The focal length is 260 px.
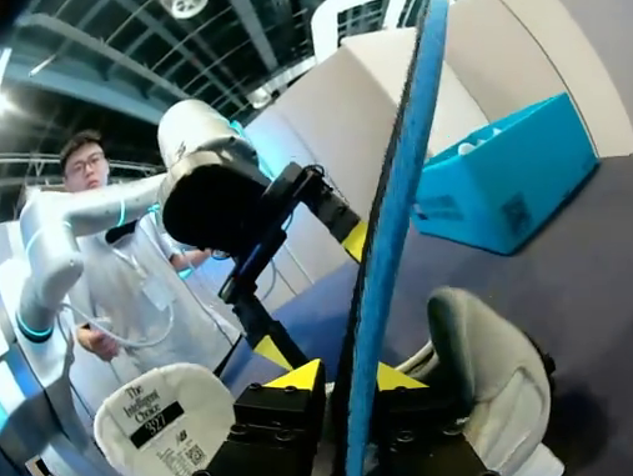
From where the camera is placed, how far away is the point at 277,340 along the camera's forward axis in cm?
18.2

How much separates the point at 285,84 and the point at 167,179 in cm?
639.7

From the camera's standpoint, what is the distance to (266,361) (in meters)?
0.504

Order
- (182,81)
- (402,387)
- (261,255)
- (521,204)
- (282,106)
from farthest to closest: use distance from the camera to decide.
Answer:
(182,81) > (282,106) > (521,204) > (261,255) > (402,387)

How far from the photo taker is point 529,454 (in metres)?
0.055

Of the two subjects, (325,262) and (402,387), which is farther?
(325,262)

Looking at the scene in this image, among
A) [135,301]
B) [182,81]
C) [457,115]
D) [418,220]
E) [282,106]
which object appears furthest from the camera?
[182,81]

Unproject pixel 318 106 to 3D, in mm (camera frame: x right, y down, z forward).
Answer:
(-4, -937, 1717)

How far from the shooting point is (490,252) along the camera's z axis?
0.309 metres

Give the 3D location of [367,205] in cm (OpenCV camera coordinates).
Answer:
(36.3, -23.6, 185.6)

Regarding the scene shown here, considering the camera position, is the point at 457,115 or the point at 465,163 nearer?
the point at 465,163

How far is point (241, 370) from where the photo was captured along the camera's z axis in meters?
0.551

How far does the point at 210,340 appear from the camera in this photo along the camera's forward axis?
0.801 m

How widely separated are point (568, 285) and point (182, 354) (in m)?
0.909

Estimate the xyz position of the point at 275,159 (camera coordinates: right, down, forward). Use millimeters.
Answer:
(-321, -601, 1935)

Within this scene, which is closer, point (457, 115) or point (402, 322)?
point (402, 322)

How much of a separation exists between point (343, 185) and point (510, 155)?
5.385ft

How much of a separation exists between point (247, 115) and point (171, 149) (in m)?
6.620

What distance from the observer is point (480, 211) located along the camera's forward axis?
0.951ft

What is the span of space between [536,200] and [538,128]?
0.363 ft

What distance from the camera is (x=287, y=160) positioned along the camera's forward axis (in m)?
1.919

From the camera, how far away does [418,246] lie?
20.95 inches

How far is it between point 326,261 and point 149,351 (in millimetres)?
1481
